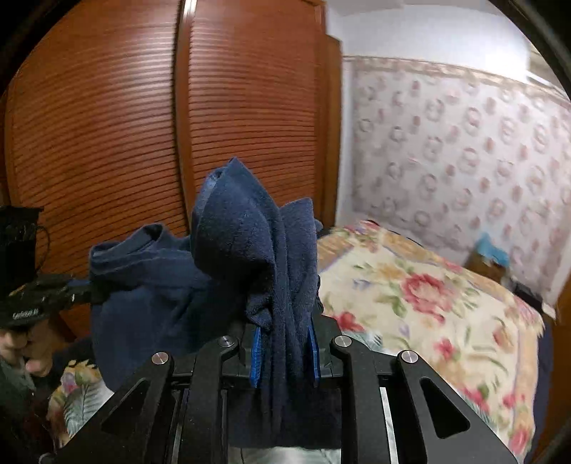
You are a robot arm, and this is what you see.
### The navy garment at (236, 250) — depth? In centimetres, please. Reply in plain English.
The depth of the navy garment at (236, 250) is 9.2 centimetres.

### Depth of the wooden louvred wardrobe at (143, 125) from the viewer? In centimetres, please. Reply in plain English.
The wooden louvred wardrobe at (143, 125) lies at roughly 56.8 centimetres from the camera.

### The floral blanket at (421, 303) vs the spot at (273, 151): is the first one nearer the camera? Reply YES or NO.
YES

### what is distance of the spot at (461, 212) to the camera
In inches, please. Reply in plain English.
The spot at (461, 212) appears at a camera distance of 50.2 inches.

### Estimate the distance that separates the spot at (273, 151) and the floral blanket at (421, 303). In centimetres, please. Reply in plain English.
In the real scene, the spot at (273, 151) and the floral blanket at (421, 303) are separated by 88.8 centimetres, point to point.

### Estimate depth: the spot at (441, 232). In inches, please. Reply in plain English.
Measured from the camera, the spot at (441, 232) is 57.0 inches away.

